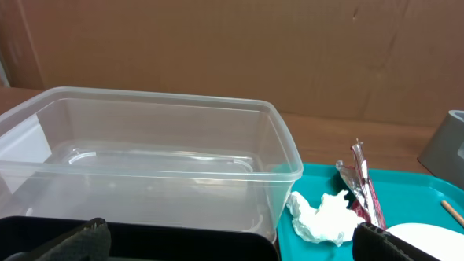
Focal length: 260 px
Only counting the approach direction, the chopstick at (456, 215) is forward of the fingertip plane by 20.0 cm.
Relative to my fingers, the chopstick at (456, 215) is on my right.
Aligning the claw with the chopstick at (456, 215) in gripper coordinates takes 31.0 cm to the right and 17.3 cm down.
